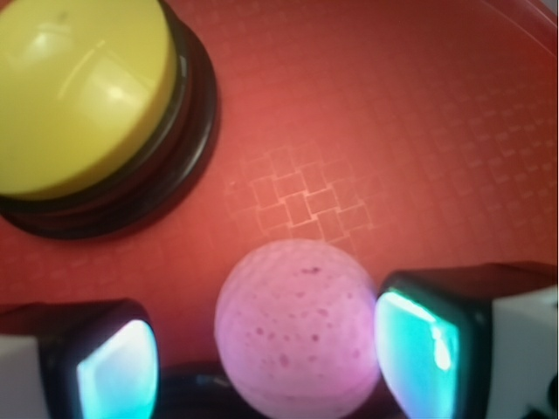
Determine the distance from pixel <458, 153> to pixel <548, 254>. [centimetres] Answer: 4.8 cm
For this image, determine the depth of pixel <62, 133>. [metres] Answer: 0.060 m
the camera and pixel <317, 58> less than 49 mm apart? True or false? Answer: false
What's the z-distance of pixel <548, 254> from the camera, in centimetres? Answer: 9.1 cm
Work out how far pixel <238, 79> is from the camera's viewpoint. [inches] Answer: 4.0 in
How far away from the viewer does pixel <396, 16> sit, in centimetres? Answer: 10.9 cm
